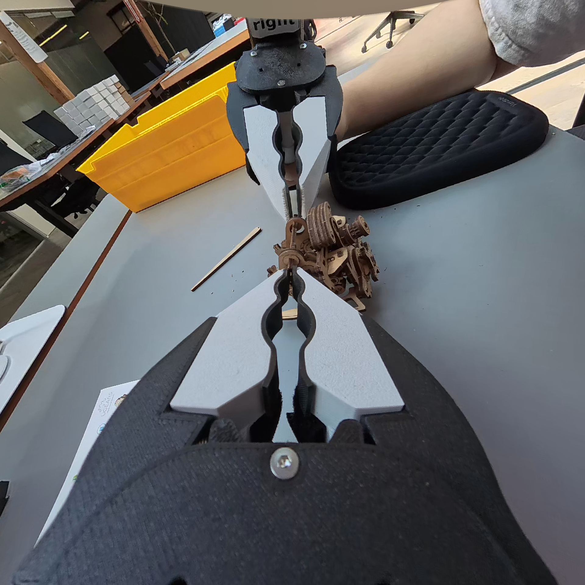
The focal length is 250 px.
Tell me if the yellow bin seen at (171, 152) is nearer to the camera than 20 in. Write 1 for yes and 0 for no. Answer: 1
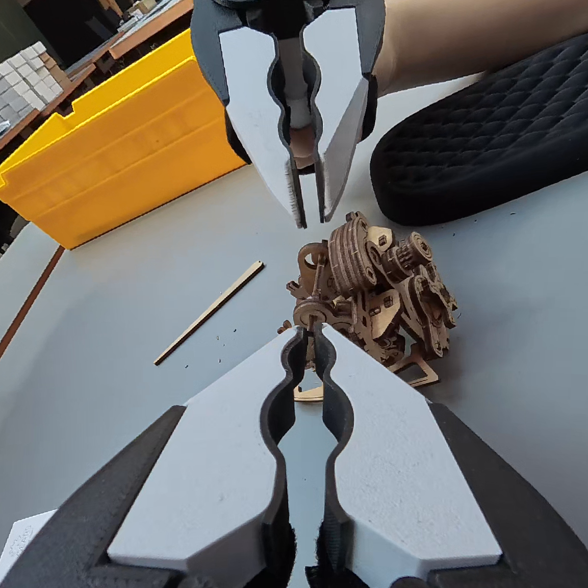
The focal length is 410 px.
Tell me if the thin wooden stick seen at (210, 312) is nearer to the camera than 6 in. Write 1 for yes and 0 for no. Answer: 0
